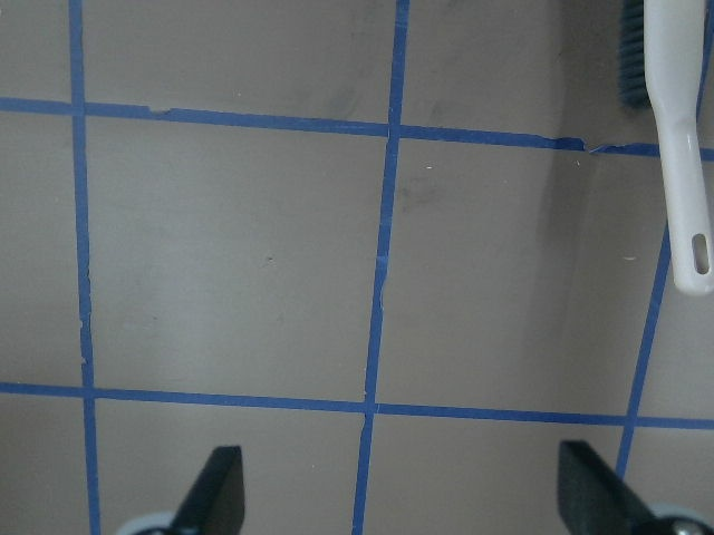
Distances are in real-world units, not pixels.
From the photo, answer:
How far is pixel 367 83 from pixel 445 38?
0.223 feet

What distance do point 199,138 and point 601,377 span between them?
15.74 inches

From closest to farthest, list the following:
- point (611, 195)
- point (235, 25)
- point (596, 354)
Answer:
point (235, 25) < point (611, 195) < point (596, 354)

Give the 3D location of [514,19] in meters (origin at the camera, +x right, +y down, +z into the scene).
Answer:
(0.115, -0.187, 0.392)

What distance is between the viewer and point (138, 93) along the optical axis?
0.40 meters

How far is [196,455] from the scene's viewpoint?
468 mm

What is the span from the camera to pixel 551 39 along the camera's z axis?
39.6cm

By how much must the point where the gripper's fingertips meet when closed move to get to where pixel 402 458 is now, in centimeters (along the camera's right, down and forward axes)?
(2.4, 11.9, 31.4)

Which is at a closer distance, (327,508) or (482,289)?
(482,289)

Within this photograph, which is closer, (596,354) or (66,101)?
(66,101)

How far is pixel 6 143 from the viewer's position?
1.320ft

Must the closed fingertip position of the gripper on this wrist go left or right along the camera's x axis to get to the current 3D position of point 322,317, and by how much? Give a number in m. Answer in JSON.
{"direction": "left", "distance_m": 0.046}

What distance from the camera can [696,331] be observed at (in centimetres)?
45.2

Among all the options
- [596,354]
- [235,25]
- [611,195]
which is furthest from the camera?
[596,354]

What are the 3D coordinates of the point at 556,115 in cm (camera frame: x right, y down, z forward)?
(15.3, -11.8, 40.9)

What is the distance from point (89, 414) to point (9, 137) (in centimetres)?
24.1

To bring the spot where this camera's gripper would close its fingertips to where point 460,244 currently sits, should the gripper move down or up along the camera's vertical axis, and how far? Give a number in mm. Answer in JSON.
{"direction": "up", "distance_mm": 76}

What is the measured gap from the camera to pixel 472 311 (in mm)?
443

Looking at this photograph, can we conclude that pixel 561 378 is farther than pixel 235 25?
Yes

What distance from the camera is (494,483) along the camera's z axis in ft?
1.58

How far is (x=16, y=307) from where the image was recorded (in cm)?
43.2

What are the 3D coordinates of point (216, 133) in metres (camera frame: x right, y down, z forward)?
(-0.115, -0.103, 0.405)

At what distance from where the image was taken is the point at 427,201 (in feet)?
1.38

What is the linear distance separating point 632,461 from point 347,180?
1.218 ft

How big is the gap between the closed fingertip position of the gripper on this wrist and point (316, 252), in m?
0.28

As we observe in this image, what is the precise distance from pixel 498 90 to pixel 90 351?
0.40 meters

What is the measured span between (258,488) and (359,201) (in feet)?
0.93
